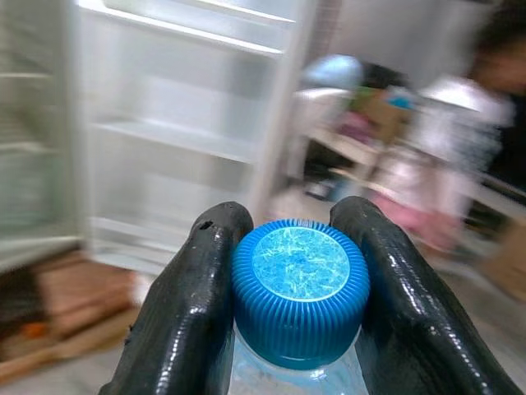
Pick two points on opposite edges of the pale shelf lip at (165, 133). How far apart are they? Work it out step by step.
True size ~ 28.7 cm
Endpoints: (114, 121), (252, 154)
Size in the image = sqrt((252 - 114)**2 + (154 - 121)**2) = 142 px
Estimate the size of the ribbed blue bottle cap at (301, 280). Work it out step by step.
True size ~ 3.2 cm
Endpoints: (301, 220), (301, 369)
Size in the image = 369 - 220 = 149 px
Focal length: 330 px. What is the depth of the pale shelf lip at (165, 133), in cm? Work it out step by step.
Distance from the camera = focal length * true size / size in the image = 330 * 28.7 / 142 = 66.7 cm
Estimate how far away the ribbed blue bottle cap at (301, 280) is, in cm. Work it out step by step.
Distance from the camera = focal length * true size / size in the image = 330 * 3.2 / 149 = 7.1 cm
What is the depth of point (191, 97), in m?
0.67
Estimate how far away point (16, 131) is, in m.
0.83
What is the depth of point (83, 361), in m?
0.89
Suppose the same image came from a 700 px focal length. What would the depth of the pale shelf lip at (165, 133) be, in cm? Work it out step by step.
Distance from the camera = focal length * true size / size in the image = 700 * 28.7 / 142 = 141.5 cm
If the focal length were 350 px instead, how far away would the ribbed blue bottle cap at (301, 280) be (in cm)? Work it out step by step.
Distance from the camera = focal length * true size / size in the image = 350 * 3.2 / 149 = 7.5 cm
